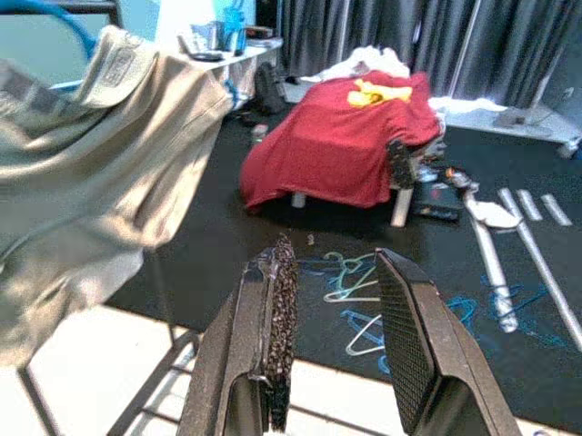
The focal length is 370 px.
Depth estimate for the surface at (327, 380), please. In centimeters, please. 92 centimetres.
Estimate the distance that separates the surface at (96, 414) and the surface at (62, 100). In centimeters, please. 80 centimetres.
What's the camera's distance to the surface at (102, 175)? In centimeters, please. 30 centimetres.
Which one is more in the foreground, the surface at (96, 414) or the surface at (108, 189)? The surface at (108, 189).
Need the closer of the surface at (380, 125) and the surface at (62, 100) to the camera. The surface at (62, 100).
